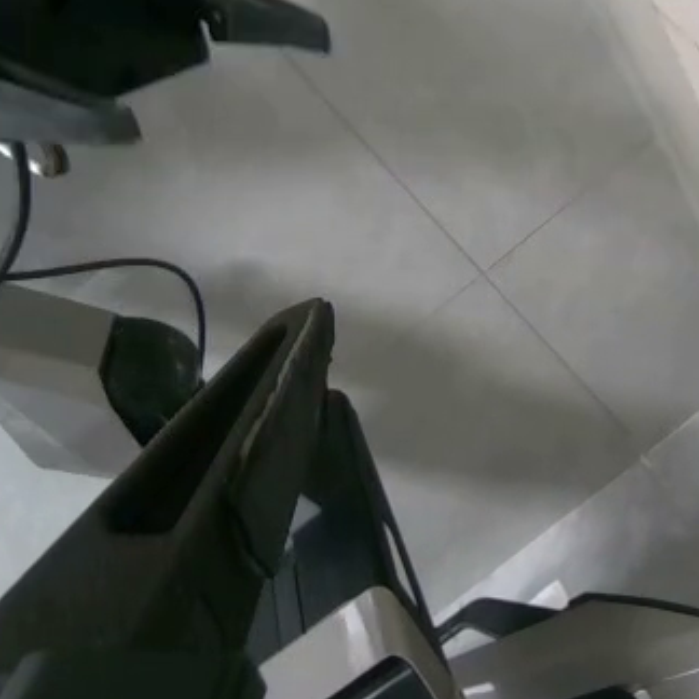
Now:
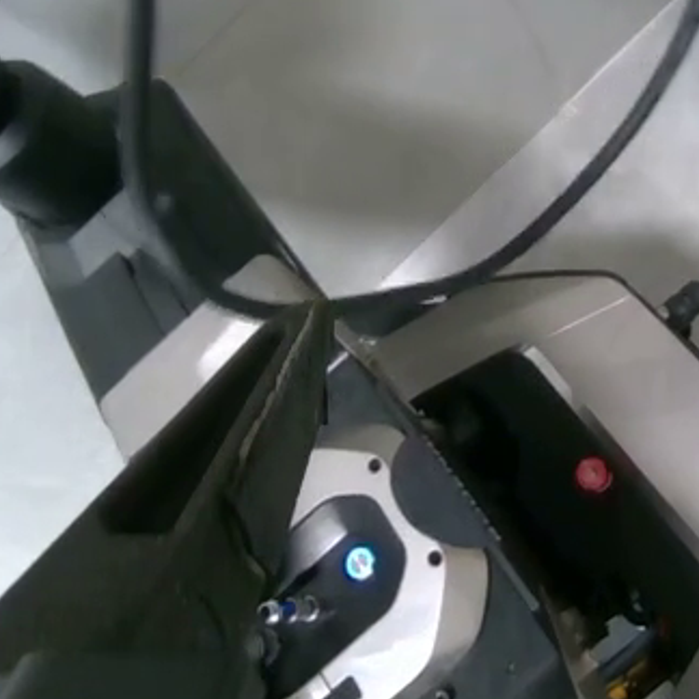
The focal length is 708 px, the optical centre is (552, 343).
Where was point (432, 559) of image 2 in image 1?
out of view
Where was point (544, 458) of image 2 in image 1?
out of view
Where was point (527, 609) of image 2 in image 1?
out of view
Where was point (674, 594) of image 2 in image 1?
out of view
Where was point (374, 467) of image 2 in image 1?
out of view
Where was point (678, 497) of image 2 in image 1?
out of view
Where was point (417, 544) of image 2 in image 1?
out of view
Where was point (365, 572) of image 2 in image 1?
out of view
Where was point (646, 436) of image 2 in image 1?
out of view
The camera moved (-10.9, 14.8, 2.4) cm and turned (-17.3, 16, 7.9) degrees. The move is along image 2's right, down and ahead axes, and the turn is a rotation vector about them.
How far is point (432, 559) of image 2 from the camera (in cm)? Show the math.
In image 1: out of view, so can't triangulate
Depth ≈ 48.0 cm
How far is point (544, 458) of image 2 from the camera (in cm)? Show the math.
In image 1: out of view, so can't triangulate
Depth ≈ 67.4 cm
